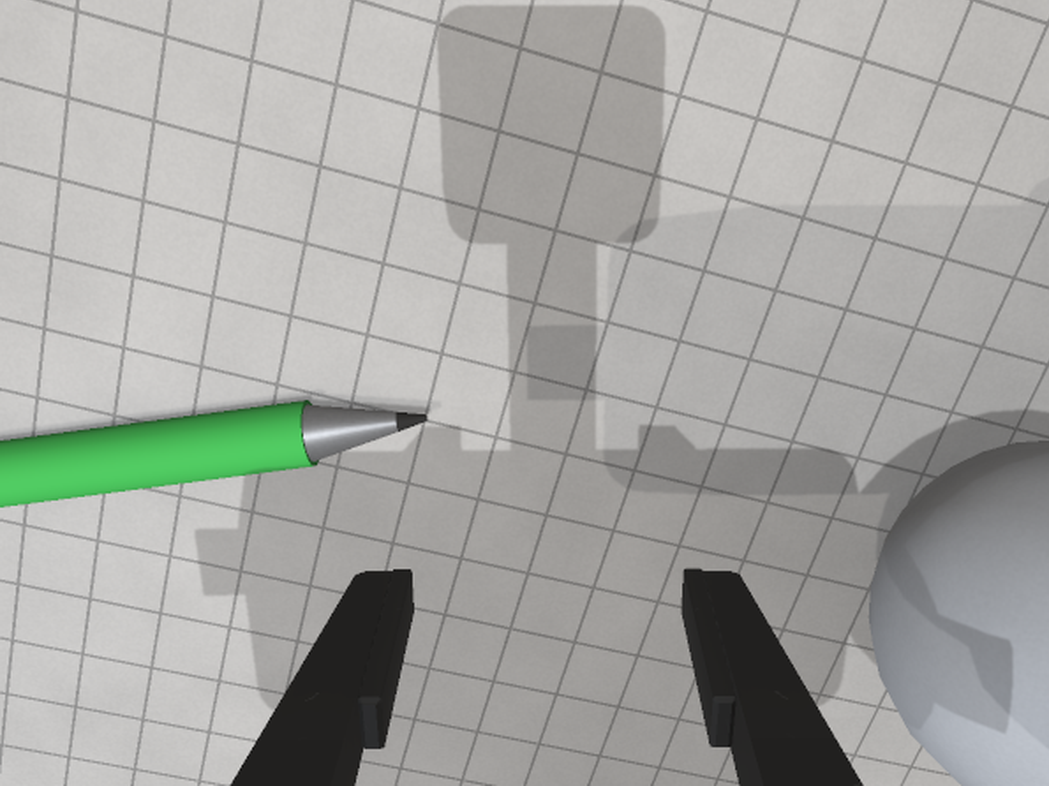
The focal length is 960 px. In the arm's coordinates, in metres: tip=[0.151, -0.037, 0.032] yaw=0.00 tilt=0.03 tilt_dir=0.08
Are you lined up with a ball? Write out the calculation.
Ball: at (1012, 615)
Where the gripper would land: (539, 373)
Offset right in the picture ≈ 0.071 m
Offset up in the picture ≈ -0.019 m
Picture right, in the arm's axes = (cos(yaw), sin(yaw)) = (cos(0.00), sin(0.00)) = (1.000, 0.000)
Picture up, in the arm's axes = (-sin(yaw), cos(yaw)) = (0.000, 1.000)
Move = offset right · picture right + offset up · picture up = 0.071 · (1.000, 0.000) + (-0.019) · (0.000, 1.000) = (0.071, -0.019) m
New position = tip + move = (0.151, -0.037) + (0.071, -0.019) = (0.222, -0.056) m
Distance to move = √(0.071² + (-0.019)²) = 0.073 m
Lined up (within 0.02 m)? 0.073 ≥ 0.02, so no
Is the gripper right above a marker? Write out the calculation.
Marker: at (185, 450)
Where the gripper would land: (539, 373)
Offset right in the picture ≈ -0.064 m
Offset up in the picture ≈ -0.010 m
Picture right, in the arm's axes = (cos(yaw), sin(yaw)) = (cos(0.00), sin(0.00)) = (1.000, 0.000)
Picture up, in the arm's axes = (-sin(yaw), cos(yaw)) = (0.000, 1.000)
Move = offset right · picture right + offset up · picture up = -0.064 · (1.000, 0.000) + (-0.010) · (0.000, 1.000) = (-0.064, -0.010) m
New position = tip + move = (0.151, -0.037) + (-0.064, -0.010) = (0.087, -0.047) m
Distance to move = √((-0.064)² + (-0.010)²) = 0.065 m
Lined up (within 0.02 m)? 0.065 ≥ 0.02, so no
